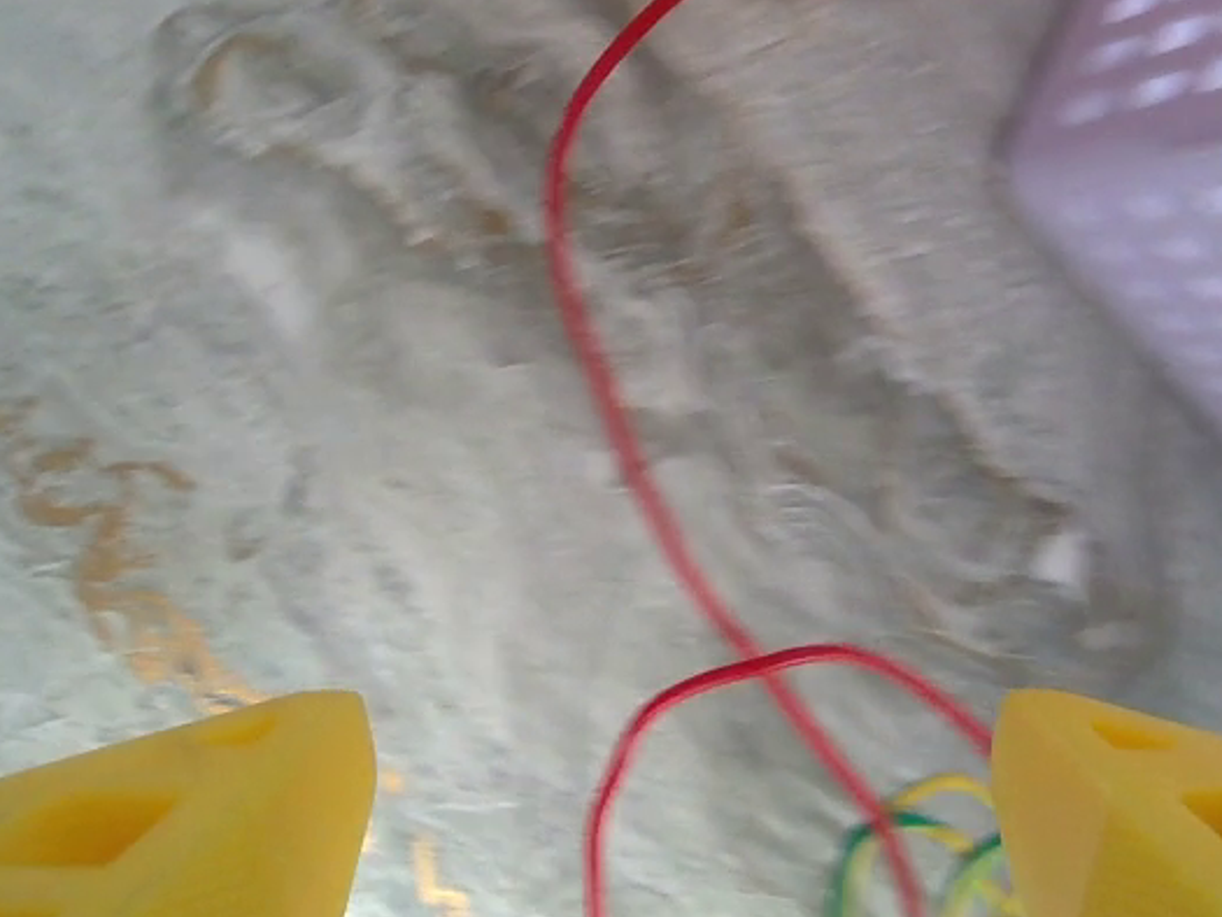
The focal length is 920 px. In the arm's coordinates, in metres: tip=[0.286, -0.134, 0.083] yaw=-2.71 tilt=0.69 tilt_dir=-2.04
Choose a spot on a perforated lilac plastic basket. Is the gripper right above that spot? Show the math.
Perforated lilac plastic basket: at (1206, 145)
Going straight down, the gripper lands at: (450, 593)
Offset right in the picture: about 0.120 m
Offset up in the picture: about 0.077 m
Picture right, in the arm's axes = (cos(yaw), sin(yaw)) = (cos(-2.71), sin(-2.71)) = (-0.908, -0.418)
Picture up, in the arm's axes = (-sin(yaw), cos(yaw)) = (0.418, -0.908)
Move = offset right * picture right + offset up * picture up = 0.120 * (-0.908, -0.418) + 0.077 * (0.418, -0.908) = (-0.077, -0.120) m
Goal = tip + move = (0.286, -0.134) + (-0.077, -0.120) = (0.209, -0.254) m
Length of the move = sqrt((-0.077)^2 + (-0.120)^2) = 0.143 m
Lined up (within 0.02 m)? 0.143 >= 0.02, so no
